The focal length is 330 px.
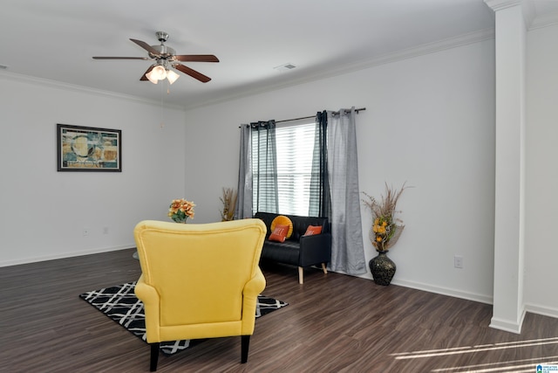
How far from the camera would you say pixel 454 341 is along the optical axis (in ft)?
8.59

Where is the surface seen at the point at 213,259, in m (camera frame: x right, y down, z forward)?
(-0.42, 0.47, 2.15)

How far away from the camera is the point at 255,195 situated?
5594 millimetres

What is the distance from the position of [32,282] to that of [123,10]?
11.0 feet

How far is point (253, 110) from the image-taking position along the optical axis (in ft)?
18.8

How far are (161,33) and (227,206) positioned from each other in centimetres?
330

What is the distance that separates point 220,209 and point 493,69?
15.5ft

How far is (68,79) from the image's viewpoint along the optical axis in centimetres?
507

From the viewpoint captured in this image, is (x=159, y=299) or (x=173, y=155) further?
(x=173, y=155)

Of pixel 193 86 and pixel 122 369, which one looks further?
pixel 193 86

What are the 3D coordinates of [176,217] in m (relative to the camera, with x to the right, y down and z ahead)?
(-1.34, 0.40, 4.38)

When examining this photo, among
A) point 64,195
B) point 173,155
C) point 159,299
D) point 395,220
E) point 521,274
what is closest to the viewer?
point 159,299

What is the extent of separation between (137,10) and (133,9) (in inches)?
1.1

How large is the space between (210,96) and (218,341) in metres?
4.63

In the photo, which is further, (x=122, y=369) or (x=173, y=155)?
(x=173, y=155)

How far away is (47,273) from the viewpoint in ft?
14.6

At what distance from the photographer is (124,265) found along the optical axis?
491cm

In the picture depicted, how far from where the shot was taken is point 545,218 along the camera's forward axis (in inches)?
124

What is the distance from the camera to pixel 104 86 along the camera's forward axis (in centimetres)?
549

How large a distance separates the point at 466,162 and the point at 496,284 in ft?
4.27

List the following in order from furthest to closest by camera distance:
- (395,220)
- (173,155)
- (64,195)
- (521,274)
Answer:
(173,155), (64,195), (395,220), (521,274)

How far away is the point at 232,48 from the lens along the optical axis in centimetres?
391

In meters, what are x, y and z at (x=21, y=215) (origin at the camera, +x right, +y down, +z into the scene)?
(-3.81, 0.43, 4.95)
